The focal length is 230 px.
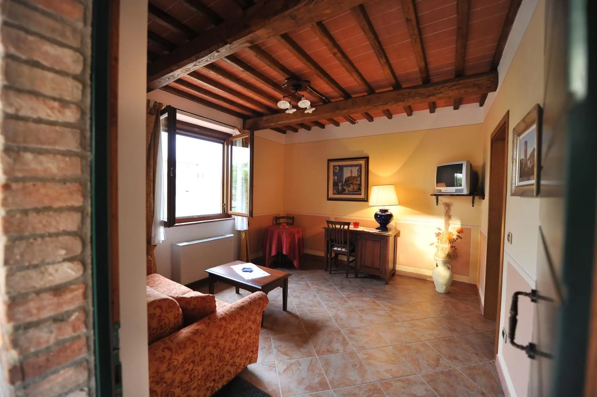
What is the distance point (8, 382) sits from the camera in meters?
0.47

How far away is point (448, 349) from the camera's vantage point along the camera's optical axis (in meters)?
2.18

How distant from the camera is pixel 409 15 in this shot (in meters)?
1.83

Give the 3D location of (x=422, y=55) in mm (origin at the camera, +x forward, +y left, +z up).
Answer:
(2379, -1294, 1487)

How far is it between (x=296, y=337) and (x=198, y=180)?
2.92 meters

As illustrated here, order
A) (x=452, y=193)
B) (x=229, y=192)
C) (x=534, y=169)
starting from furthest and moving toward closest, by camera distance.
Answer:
(x=229, y=192), (x=452, y=193), (x=534, y=169)

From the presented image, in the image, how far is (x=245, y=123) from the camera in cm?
446

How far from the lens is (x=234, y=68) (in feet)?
9.12

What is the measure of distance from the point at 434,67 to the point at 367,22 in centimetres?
125

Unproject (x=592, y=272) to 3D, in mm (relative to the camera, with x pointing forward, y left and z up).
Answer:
(355, -457, -116)

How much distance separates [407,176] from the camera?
412 cm

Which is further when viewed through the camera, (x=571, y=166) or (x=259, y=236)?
(x=259, y=236)

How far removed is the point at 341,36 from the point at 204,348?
2.81 metres

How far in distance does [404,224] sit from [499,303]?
219 centimetres

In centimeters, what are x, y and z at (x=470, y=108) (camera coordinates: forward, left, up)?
(359, -271, 142)

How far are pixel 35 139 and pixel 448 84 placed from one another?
363 cm

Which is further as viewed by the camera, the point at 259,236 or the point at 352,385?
the point at 259,236

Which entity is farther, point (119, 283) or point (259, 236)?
point (259, 236)

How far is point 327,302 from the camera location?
3092 millimetres

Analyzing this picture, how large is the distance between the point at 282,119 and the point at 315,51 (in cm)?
172

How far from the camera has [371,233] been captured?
3.81 m

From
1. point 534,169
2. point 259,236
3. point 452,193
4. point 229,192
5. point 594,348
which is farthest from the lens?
point 259,236

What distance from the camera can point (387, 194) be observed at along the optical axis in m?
3.93
